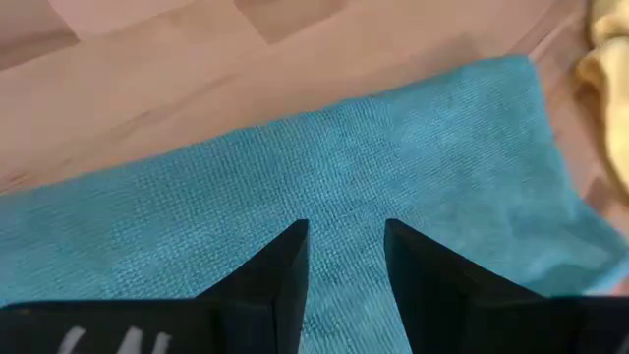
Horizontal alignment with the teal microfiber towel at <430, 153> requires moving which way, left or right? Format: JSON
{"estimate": "right"}
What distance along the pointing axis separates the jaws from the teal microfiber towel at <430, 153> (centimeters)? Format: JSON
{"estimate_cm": 6.7}
